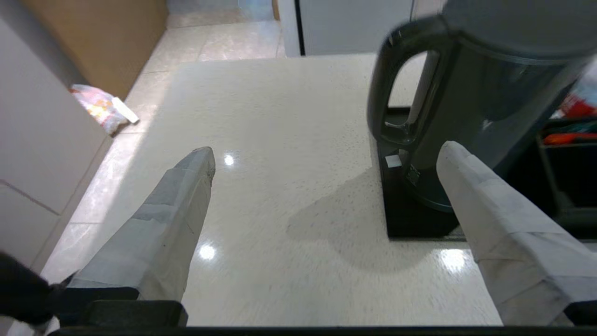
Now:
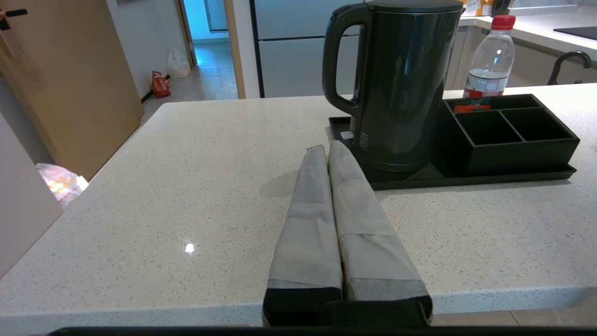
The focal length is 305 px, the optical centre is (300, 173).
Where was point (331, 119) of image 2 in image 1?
hidden
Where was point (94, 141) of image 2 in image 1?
[122, 54]
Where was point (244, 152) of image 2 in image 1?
[270, 160]
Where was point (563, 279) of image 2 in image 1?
out of view
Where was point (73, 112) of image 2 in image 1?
[94, 24]
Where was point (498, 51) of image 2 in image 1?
out of view
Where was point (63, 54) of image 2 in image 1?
out of view
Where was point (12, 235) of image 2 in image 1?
[66, 161]
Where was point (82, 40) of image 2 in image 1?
out of view
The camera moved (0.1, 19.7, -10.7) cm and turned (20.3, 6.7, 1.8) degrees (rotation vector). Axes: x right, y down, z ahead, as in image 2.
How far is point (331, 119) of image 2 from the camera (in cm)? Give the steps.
In image 1: hidden, so can't triangulate
Estimated depth: about 66.1 cm
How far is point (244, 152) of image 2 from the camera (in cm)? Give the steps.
In image 1: (270, 160)
Lens distortion: small
Corrected for the turn = (270, 160) rotated by (-20.3, -6.7, -1.8) degrees = (232, 274)
Shift in y = 274 - 152 = 122 px
Pixels from centre = 274 - 173 = 101 px
Depth = (focal length * move down - pixels from centre * move ahead) / shift = (305 * 19.7 - 101 * (-10.7)) / 122 = (6008.5 - (-1080.7)) / 122 = 7089.2 / 122 = 58.1 cm
